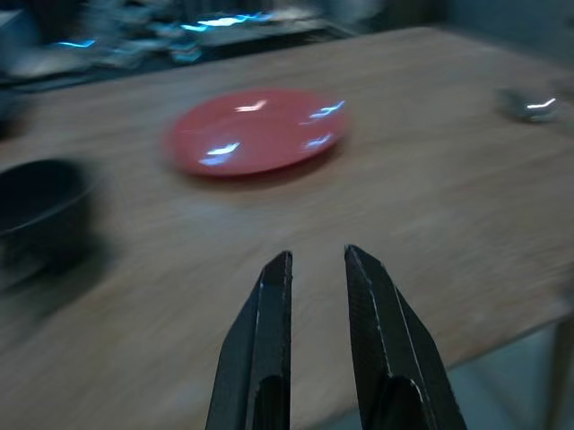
what is distance of the surface at <282, 295> to the camera
[A] 8.2 cm [B] 4.2 cm
[A] 8.2 cm
i need the depth for the surface at <416, 230>
[A] 13.6 cm [B] 3.6 cm [C] 7.0 cm [D] 26.3 cm
[D] 26.3 cm
Compare the surface at <228, 269> with the surface at <338, 204>: which one is closer to the camera?
[A] the surface at <338, 204> [B] the surface at <228, 269>
[B] the surface at <228, 269>
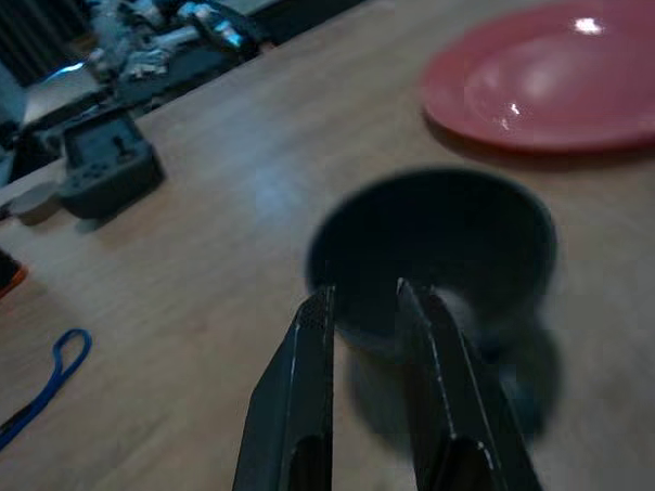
what is distance of the surface at <536, 206> to the camera
[A] 4.1 cm [B] 17.6 cm [C] 6.6 cm [D] 10.8 cm
[B] 17.6 cm
i need the depth for the surface at <280, 208>
[A] 32.7 cm [B] 54.8 cm
[A] 32.7 cm
Compare the surface at <4, 258> with the surface at <485, 463>: which one is closer to the camera?
[A] the surface at <4, 258> [B] the surface at <485, 463>
[B] the surface at <485, 463>
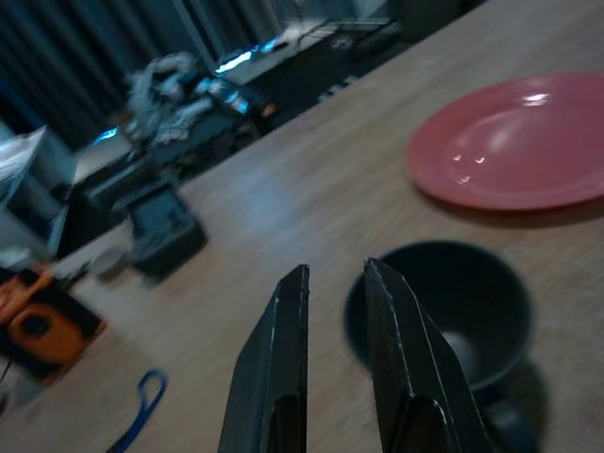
what is distance of the surface at <22, 276> to the camera
[A] 21.3 cm [B] 37.7 cm
[B] 37.7 cm
i need the depth for the surface at <413, 365>
[A] 4.0 cm [B] 6.9 cm
[B] 6.9 cm
Compare the surface at <420, 219> with the surface at <104, 306>: which one is closer to the camera?
[A] the surface at <420, 219> [B] the surface at <104, 306>
[A] the surface at <420, 219>
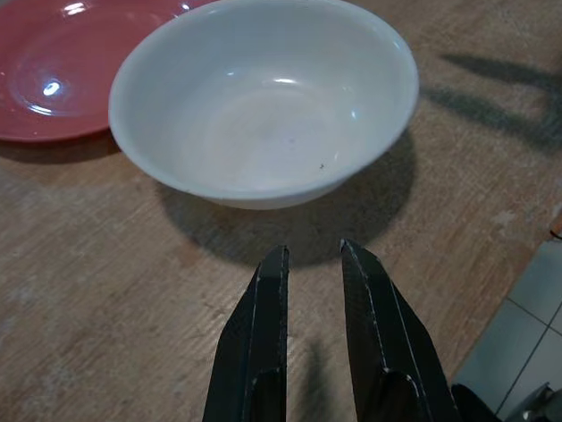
what is distance of the surface at <42, 80> to the camera
[A] 67.3 cm [B] 43.4 cm [C] 104.2 cm [D] 28.0 cm
[D] 28.0 cm
i need the depth for the surface at <81, 130>
[A] 32.4 cm [B] 46.3 cm [C] 22.7 cm [D] 66.0 cm
[C] 22.7 cm
Compare the surface at <312, 263> with the surface at <200, 91>: which one is closer to the camera?
[A] the surface at <312, 263> [B] the surface at <200, 91>
[A] the surface at <312, 263>
